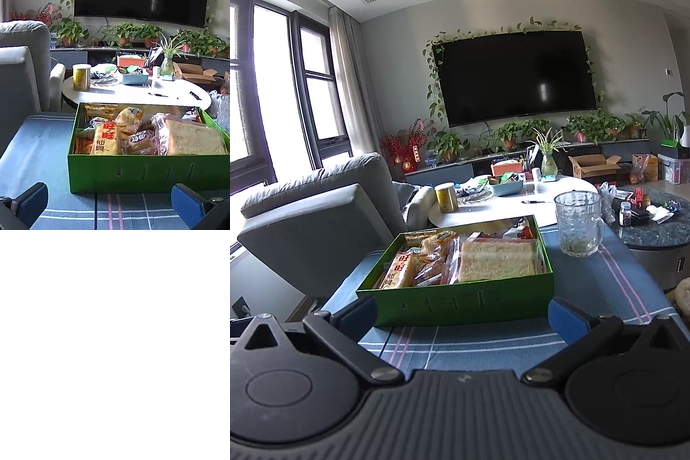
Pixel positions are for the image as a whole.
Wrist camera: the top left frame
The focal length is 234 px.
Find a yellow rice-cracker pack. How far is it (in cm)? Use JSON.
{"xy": [106, 140], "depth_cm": 34.8}
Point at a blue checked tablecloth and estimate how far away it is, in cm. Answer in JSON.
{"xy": [34, 148], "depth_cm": 43.9}
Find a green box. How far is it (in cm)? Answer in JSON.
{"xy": [155, 173], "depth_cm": 32.6}
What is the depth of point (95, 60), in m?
2.43
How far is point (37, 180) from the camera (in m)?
0.36
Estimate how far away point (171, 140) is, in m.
0.34
